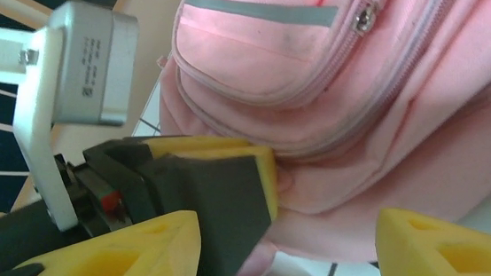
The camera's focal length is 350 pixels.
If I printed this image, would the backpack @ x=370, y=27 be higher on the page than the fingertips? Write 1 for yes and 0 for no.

1

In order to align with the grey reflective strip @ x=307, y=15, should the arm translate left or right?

right

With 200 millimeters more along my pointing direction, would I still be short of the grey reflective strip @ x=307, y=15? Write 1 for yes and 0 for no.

0

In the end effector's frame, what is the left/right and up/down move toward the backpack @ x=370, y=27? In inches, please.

right: 1.5 inches and up: 1.2 inches

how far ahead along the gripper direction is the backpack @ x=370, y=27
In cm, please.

8.7 centimeters

